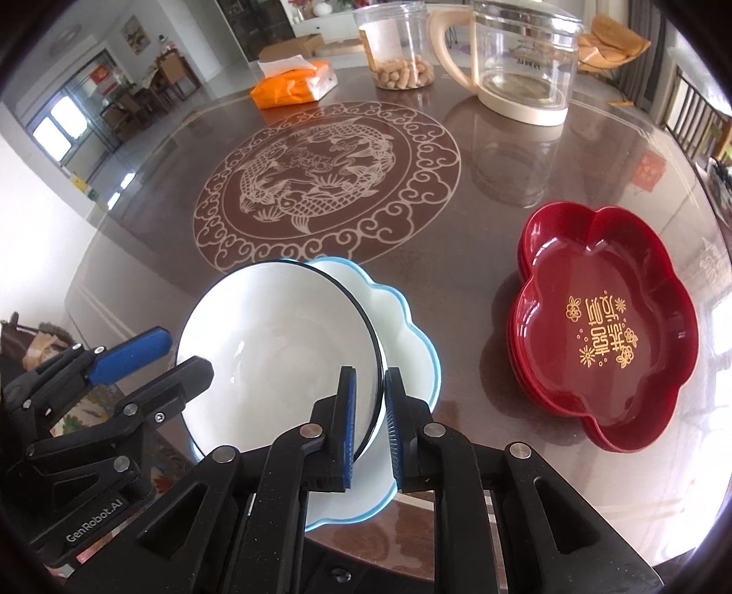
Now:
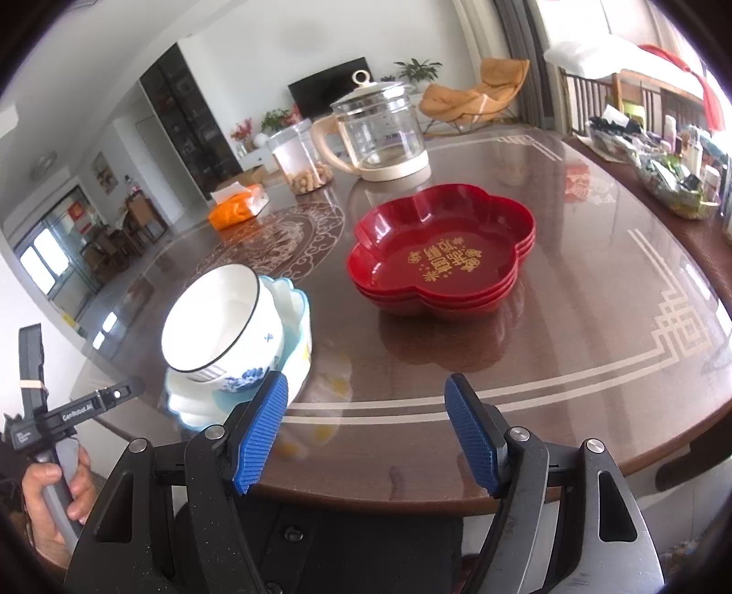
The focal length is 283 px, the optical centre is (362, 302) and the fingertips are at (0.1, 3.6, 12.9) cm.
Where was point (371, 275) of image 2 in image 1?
[524, 324]
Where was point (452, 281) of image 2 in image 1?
[605, 379]
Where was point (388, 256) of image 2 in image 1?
[543, 287]
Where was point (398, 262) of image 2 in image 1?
[554, 308]
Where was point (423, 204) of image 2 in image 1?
[601, 225]
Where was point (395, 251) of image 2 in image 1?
[552, 282]
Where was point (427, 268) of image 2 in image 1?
[585, 339]
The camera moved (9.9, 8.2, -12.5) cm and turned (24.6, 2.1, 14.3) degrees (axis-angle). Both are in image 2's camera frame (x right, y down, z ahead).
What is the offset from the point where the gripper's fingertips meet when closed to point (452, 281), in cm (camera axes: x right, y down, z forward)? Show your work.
Match in image 1: (605, 379)
Lens distortion: too large to triangulate
Depth by eye ≈ 24.4 cm
Right of the camera ≈ 8.1 cm
Down from the camera ≈ -1.9 cm
Offset = (right, down, depth) - fingertips = (8.1, -1.9, 24.4) - (0.1, 3.6, 12.9) = (8.0, -5.5, 11.5) cm
If I closed now, would that point be between the fingertips? no
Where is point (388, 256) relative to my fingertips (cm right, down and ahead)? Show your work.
Match in image 1: (543, 287)
Lens distortion: too large to triangulate
Depth by eye ≈ 29.6 cm
Right of the camera = (x - centre x) * depth / focal length = (388 - 362) * 29.6 / 283 = 2.7 cm
Down from the camera = (y - centre y) * depth / focal length = (256 - 302) * 29.6 / 283 = -4.8 cm
Offset = (right, down, depth) - fingertips = (2.7, -4.8, 29.6) - (0.1, 3.6, 12.9) = (2.6, -8.4, 16.7) cm
If I closed now, would that point be between the fingertips? no
